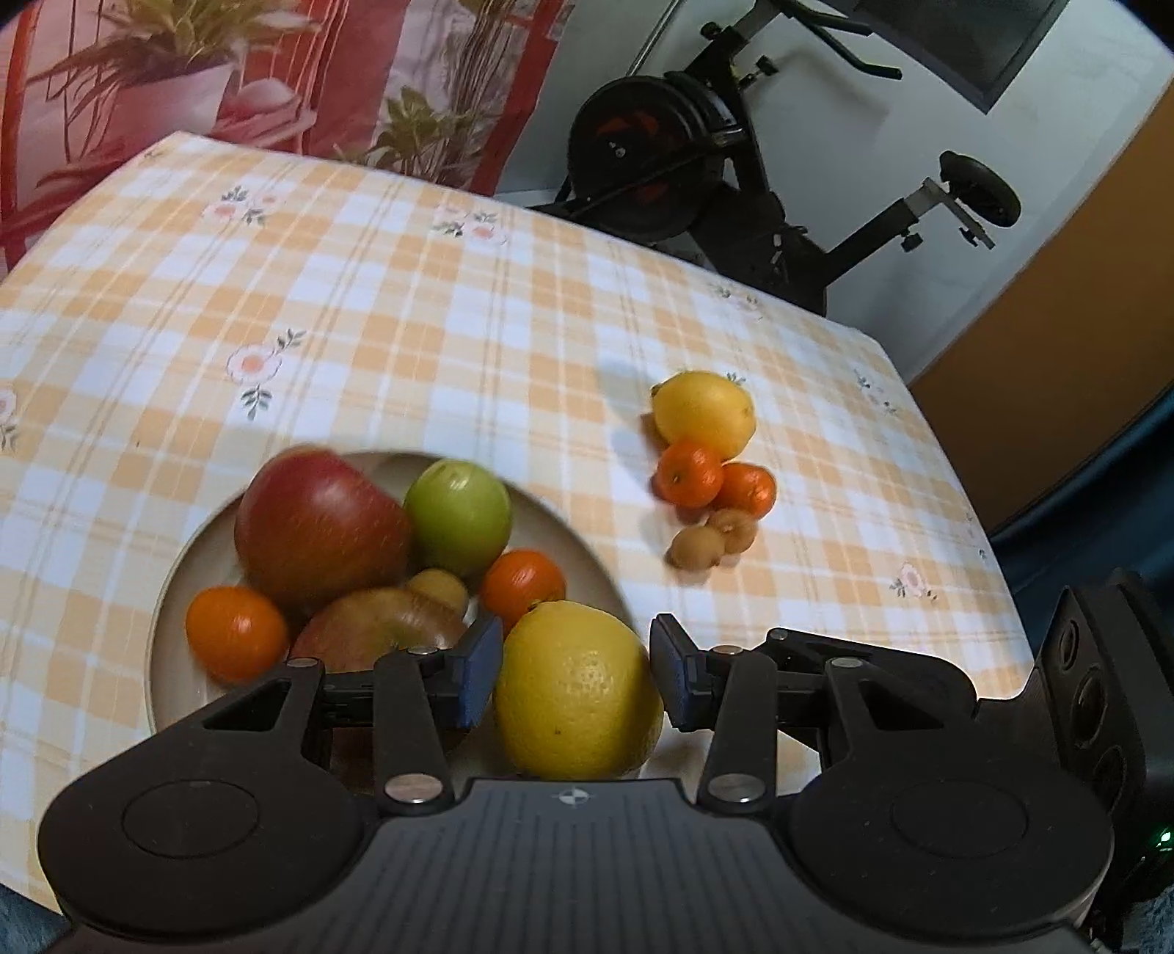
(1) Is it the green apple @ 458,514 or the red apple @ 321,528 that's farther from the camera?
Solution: the green apple
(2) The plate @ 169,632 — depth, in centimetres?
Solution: 15.3 centimetres
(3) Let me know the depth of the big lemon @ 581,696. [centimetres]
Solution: 13.9 centimetres
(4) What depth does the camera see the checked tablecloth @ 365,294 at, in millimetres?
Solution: 316 millimetres
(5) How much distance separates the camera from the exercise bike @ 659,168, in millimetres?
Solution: 1187 millimetres
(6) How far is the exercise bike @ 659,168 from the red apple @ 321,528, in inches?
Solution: 53.2 inches
